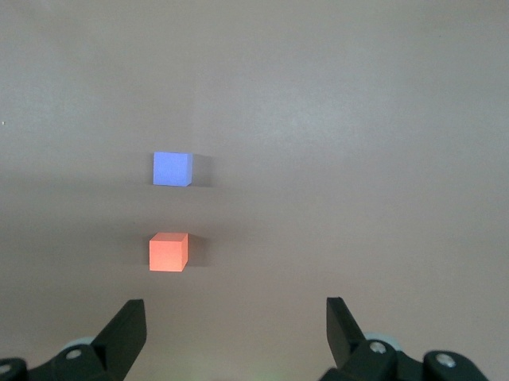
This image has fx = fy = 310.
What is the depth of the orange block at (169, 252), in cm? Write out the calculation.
Physical size ≈ 7.5 cm
Edge pixels: (169, 232), (169, 271)
Size in pixels = 271 − 232 = 39 px
Depth = focal length × physical size ÷ size in pixels = 310 × 7.5 ÷ 39 = 59.6 cm
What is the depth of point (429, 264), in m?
0.66
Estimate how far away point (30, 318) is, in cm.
66.1
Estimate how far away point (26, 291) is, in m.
0.65
